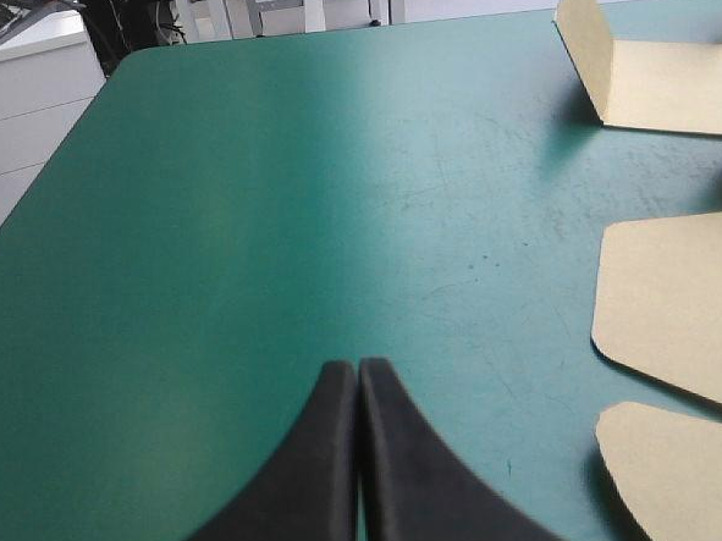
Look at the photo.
Question: How far away from the viewer does the surface at (78, 377) sit? (in inches)
Answer: approx. 14.0 inches

Question: At what distance from the camera does the surface at (612, 533) appear? (in inches)
Answer: approx. 10.6 inches

Question: please estimate depth for the surface at (469, 425)
(in inches)
Answer: approx. 12.3 inches

Question: Estimate depth: the surface at (400, 432). (in inches)
Answer: approx. 3.5 inches

